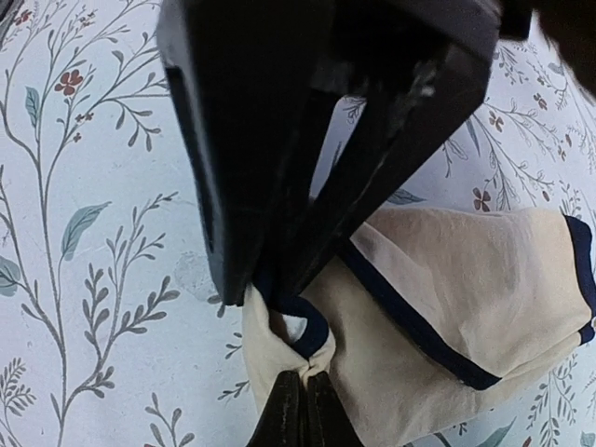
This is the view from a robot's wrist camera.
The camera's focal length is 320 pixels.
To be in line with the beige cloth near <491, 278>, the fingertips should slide 3.5 inches right.
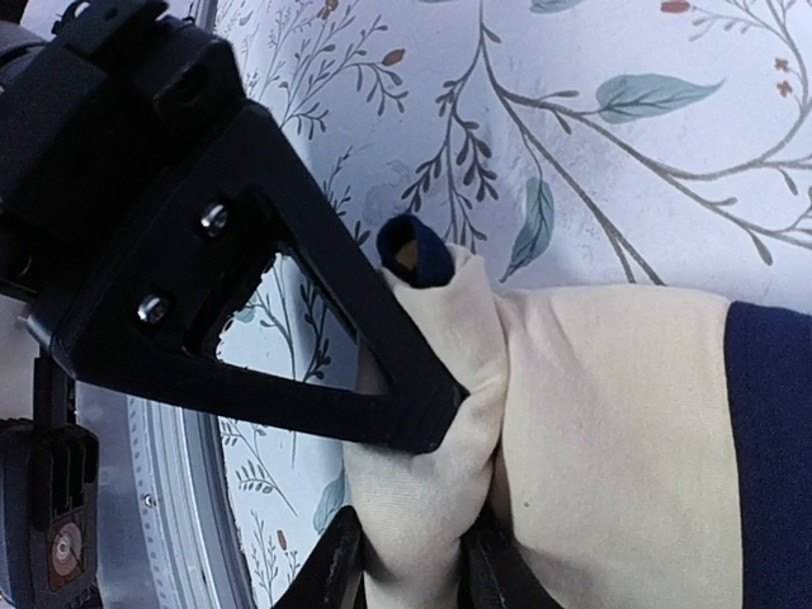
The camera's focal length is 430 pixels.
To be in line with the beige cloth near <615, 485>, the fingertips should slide 1.5 inches right.
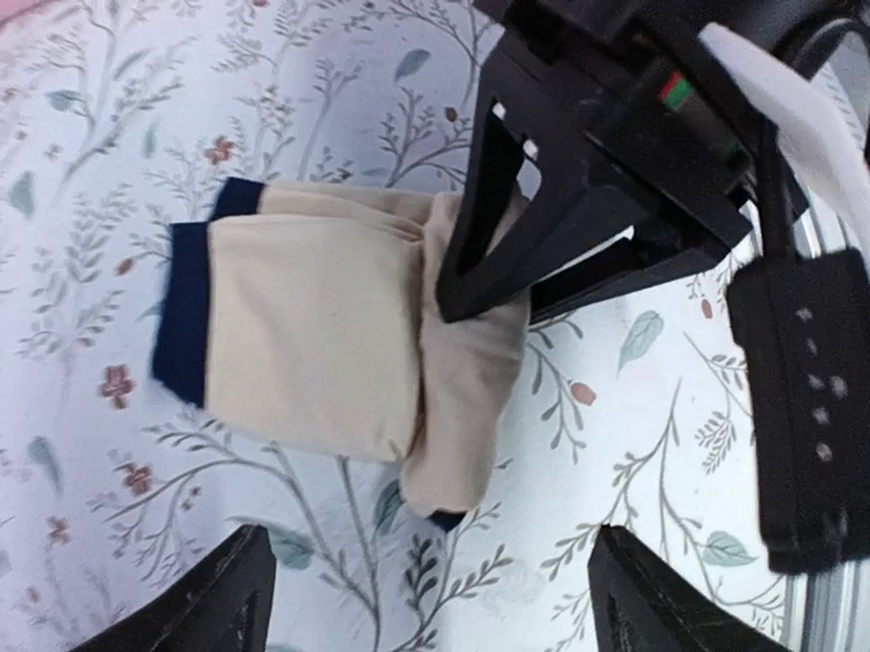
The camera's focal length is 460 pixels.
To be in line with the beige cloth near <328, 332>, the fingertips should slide 1.3 inches left.
